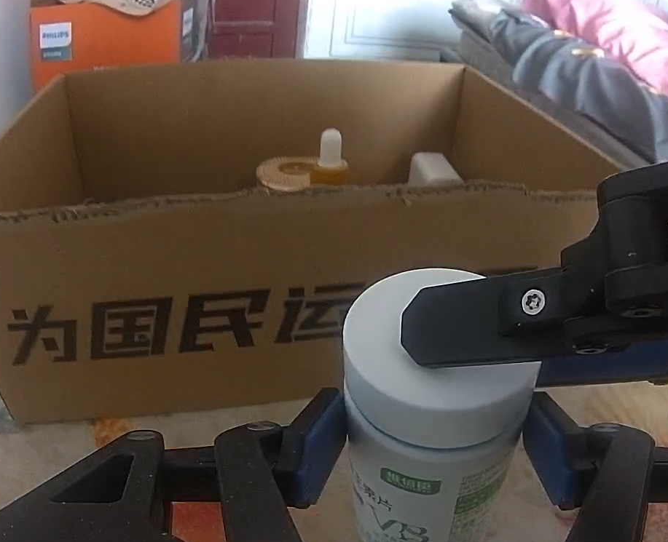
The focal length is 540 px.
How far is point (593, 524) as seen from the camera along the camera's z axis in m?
0.064

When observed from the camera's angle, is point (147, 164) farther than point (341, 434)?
Yes

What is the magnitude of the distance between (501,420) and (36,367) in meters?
0.190

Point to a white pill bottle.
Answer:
[408, 497]

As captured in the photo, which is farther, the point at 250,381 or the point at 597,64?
the point at 597,64

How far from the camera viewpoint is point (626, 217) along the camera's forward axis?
0.208 feet

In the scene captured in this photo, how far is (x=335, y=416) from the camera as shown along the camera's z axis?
12.3cm

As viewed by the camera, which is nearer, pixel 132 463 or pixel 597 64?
pixel 132 463

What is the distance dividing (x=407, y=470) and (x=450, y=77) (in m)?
0.334

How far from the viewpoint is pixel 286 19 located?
6.148ft

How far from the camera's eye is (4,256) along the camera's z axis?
0.570ft

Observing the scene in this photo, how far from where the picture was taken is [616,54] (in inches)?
31.22

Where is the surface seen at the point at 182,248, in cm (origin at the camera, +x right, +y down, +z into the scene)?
(-5.4, -0.8, 18.9)

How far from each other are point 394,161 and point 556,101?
1.547 ft

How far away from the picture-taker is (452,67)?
381 mm

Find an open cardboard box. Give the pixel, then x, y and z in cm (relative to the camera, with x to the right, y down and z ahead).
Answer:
(178, 334), at (-6.2, 2.5, 21.1)

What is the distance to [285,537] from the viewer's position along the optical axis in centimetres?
6.9

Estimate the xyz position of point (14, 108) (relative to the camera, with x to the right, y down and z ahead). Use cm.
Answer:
(-86.2, -41.5, 122.1)

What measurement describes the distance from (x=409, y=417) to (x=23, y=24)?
1559 mm
